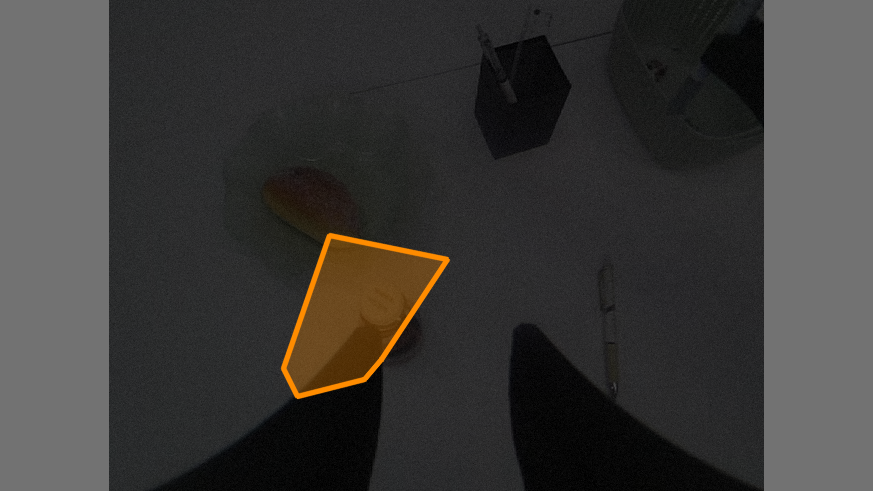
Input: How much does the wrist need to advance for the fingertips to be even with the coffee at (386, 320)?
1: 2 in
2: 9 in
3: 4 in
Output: 2: 9 in
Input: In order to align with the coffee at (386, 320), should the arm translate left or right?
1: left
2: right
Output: 1: left
